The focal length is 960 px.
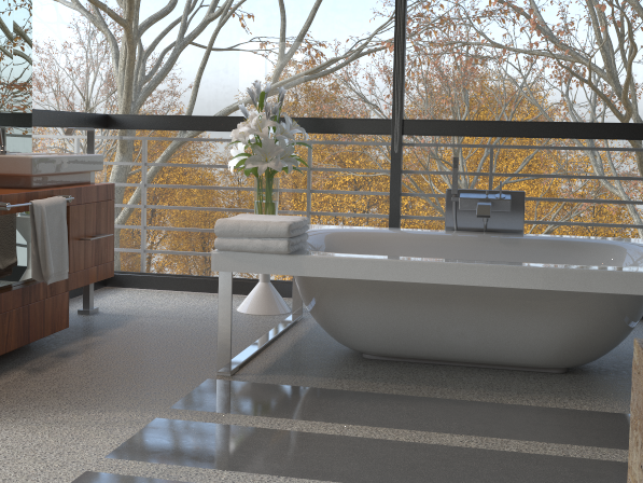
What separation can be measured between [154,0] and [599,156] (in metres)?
13.4

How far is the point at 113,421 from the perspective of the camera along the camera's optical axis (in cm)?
321

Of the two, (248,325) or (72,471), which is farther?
(248,325)

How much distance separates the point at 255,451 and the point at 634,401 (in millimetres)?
1815

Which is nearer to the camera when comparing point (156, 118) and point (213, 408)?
point (213, 408)

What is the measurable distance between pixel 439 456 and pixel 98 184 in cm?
245

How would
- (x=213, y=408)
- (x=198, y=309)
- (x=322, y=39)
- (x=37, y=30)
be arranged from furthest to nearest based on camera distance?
(x=322, y=39)
(x=37, y=30)
(x=198, y=309)
(x=213, y=408)

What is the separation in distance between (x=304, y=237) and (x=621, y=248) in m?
1.59

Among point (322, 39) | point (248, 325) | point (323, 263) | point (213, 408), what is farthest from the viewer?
point (322, 39)

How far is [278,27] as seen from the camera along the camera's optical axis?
7.62 m

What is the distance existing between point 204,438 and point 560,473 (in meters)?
1.09

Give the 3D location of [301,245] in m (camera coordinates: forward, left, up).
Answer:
(3.88, 0.08, -0.01)

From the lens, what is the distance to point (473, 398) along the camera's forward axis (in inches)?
143

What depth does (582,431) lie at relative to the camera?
326cm

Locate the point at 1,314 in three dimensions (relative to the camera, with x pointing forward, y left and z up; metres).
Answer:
(3.84, 1.29, -0.29)

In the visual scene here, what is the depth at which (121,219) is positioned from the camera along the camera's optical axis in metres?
18.8

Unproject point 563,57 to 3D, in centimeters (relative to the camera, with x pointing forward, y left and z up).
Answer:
(1805, -457, 347)

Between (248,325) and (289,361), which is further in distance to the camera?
(248,325)

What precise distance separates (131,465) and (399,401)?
1.14 metres

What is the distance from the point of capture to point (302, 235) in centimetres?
392

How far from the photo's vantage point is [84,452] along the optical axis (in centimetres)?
289

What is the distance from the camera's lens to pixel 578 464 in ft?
9.62

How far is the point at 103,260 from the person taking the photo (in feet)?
15.7
